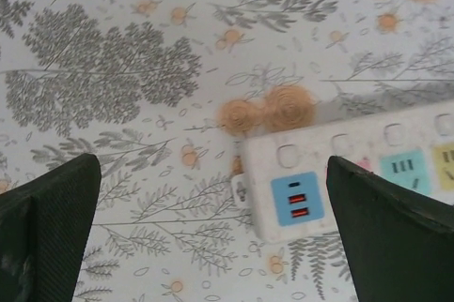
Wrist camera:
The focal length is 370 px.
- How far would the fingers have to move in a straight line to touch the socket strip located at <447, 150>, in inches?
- 8.7 inches
